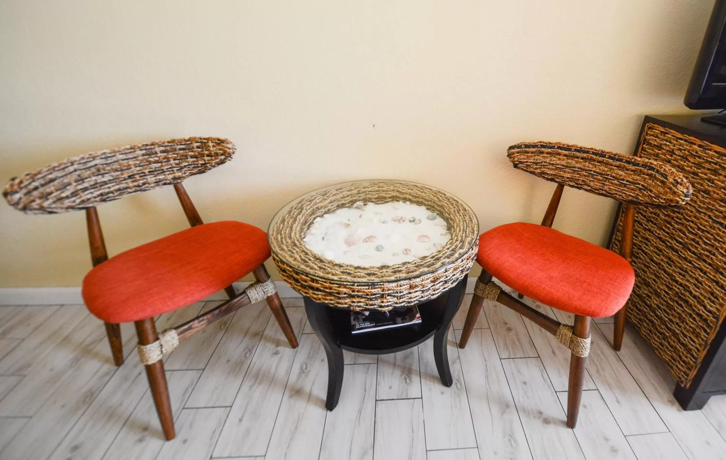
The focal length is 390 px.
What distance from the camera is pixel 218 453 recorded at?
1233mm

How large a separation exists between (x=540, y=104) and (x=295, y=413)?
1432mm

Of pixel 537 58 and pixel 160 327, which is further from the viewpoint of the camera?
pixel 160 327

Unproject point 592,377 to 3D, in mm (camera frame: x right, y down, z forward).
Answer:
(845, 546, 1433)

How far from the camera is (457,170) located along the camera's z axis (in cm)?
158

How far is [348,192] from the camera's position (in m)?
1.47

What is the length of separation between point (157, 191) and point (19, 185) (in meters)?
0.57

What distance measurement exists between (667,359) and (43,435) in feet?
7.09

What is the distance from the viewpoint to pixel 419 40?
4.48 ft

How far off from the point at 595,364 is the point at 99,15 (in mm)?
2198

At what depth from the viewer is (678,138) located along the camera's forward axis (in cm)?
127

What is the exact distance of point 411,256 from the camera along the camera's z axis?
1126mm

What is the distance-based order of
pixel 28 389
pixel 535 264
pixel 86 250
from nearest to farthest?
pixel 535 264 < pixel 28 389 < pixel 86 250

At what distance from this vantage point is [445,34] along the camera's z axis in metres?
1.36

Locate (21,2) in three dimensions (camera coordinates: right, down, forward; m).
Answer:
(-1.17, -0.78, 1.33)

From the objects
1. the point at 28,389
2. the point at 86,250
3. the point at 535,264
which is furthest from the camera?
the point at 86,250

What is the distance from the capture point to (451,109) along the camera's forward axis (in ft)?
4.82

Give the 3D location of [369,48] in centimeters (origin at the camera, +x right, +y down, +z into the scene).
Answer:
(2, -64, 138)

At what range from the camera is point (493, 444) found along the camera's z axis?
123 cm

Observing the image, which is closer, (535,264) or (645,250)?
(535,264)

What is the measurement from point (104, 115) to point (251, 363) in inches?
43.8

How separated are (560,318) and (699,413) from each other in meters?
0.53
